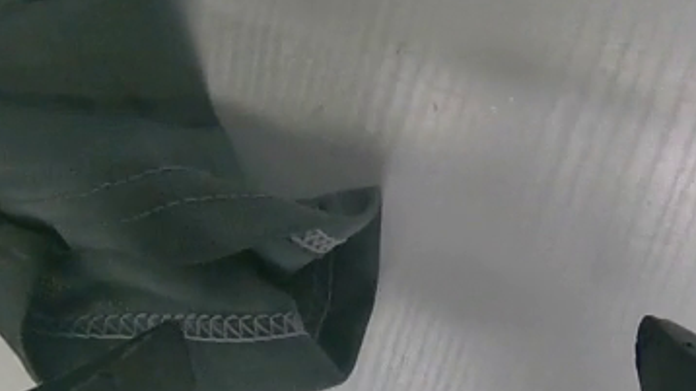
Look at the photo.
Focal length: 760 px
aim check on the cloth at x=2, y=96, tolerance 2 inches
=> No.
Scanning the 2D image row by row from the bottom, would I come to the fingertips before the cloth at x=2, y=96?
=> Yes.
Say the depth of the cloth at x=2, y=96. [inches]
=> 6.0 inches.
